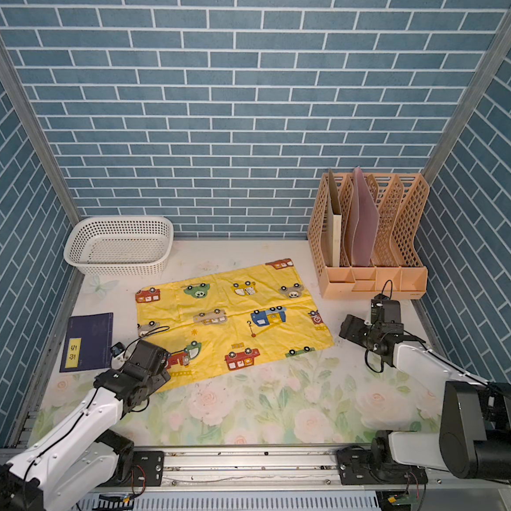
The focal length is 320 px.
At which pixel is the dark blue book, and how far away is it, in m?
(86, 347), 0.939 m
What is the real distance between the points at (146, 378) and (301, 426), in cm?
42.4
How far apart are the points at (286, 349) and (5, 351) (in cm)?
74.3
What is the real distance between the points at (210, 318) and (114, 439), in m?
0.427
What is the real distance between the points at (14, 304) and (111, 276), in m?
0.307
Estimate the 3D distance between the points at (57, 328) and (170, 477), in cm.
59.1
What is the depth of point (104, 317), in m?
1.012
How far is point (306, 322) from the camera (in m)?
1.011
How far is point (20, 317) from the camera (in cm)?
87.4
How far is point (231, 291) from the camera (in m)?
1.079
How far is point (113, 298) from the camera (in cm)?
106.6
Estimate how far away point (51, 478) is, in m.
0.436
